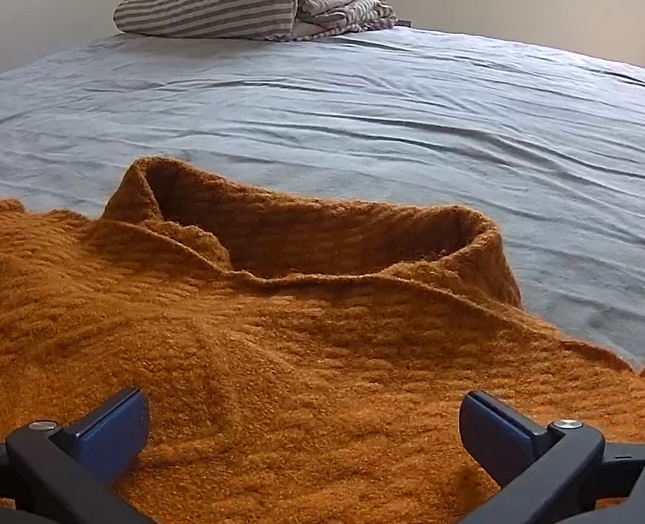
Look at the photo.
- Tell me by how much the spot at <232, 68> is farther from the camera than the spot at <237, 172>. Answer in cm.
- ~38.3cm
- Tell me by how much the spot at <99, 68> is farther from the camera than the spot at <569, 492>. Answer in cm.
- ~83.7cm
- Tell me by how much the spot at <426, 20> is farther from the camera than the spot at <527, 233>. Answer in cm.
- ~182.4cm
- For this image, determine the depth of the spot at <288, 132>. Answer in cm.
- ~55.8cm
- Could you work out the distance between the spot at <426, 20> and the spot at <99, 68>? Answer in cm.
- ~175.0cm
